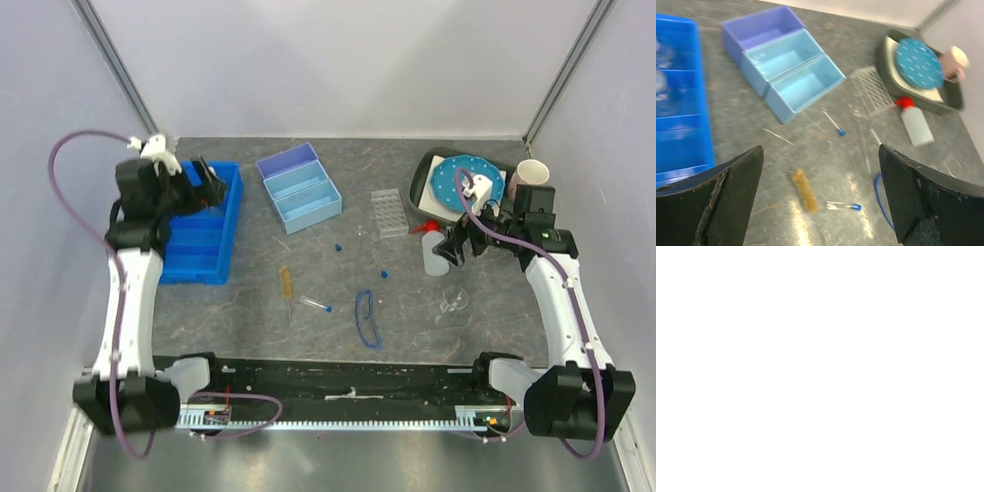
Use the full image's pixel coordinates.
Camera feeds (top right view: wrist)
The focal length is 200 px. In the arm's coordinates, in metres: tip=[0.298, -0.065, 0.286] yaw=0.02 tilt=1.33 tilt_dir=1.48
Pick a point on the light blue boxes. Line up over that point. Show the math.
Light blue boxes: at (792, 77)
Where the gripper would land: (763, 189)
Gap right in the image ≈ 0.029 m
Gap up in the image ≈ 0.234 m
Image right, in the arm's axes = (cos(yaw), sin(yaw)) = (cos(0.02), sin(0.02)) = (1.000, 0.020)
Image up, in the arm's axes = (-sin(yaw), cos(yaw)) = (-0.020, 1.000)
Move = gap right * image right + gap up * image up = 0.029 * (1.000, 0.020) + 0.234 * (-0.020, 1.000) = (0.024, 0.235) m
Target = tip + move = (0.298, -0.065) + (0.024, 0.235) = (0.322, 0.170) m
Length of the move = sqrt(0.024^2 + 0.235^2) = 0.236 m
Already lined up (within 0.02 m)? 0.236 >= 0.02, so no
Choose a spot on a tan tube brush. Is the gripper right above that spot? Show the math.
Tan tube brush: at (804, 191)
Where the gripper would land: (763, 189)
Gap right in the image ≈ 0.075 m
Gap up in the image ≈ -0.001 m
Image right, in the arm's axes = (cos(yaw), sin(yaw)) = (cos(0.02), sin(0.02)) = (1.000, 0.020)
Image up, in the arm's axes = (-sin(yaw), cos(yaw)) = (-0.020, 1.000)
Move = gap right * image right + gap up * image up = 0.075 * (1.000, 0.020) + (-0.001) * (-0.020, 1.000) = (0.075, 0.001) m
Target = tip + move = (0.298, -0.065) + (0.075, 0.001) = (0.373, -0.064) m
Length of the move = sqrt(0.075^2 + 0.001^2) = 0.075 m
Lined up (within 0.02 m)? 0.075 >= 0.02, so no
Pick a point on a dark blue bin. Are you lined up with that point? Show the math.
Dark blue bin: at (687, 148)
Where the gripper would land: (763, 189)
Gap right in the image ≈ -0.139 m
Gap up in the image ≈ 0.061 m
Image right, in the arm's axes = (cos(yaw), sin(yaw)) = (cos(0.02), sin(0.02)) = (1.000, 0.020)
Image up, in the arm's axes = (-sin(yaw), cos(yaw)) = (-0.020, 1.000)
Move = gap right * image right + gap up * image up = -0.139 * (1.000, 0.020) + 0.061 * (-0.020, 1.000) = (-0.140, 0.058) m
Target = tip + move = (0.298, -0.065) + (-0.140, 0.058) = (0.158, -0.007) m
Length of the move = sqrt((-0.140)^2 + 0.058^2) = 0.152 m
Lined up (within 0.02 m)? 0.152 >= 0.02, so no
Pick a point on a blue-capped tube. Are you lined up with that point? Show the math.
Blue-capped tube: at (841, 206)
Where the gripper would land: (763, 189)
Gap right in the image ≈ 0.168 m
Gap up in the image ≈ -0.028 m
Image right, in the arm's axes = (cos(yaw), sin(yaw)) = (cos(0.02), sin(0.02)) = (1.000, 0.020)
Image up, in the arm's axes = (-sin(yaw), cos(yaw)) = (-0.020, 1.000)
Move = gap right * image right + gap up * image up = 0.168 * (1.000, 0.020) + (-0.028) * (-0.020, 1.000) = (0.169, -0.025) m
Target = tip + move = (0.298, -0.065) + (0.169, -0.025) = (0.467, -0.090) m
Length of the move = sqrt(0.169^2 + (-0.025)^2) = 0.171 m
Lined up (within 0.02 m)? 0.171 >= 0.02, so no
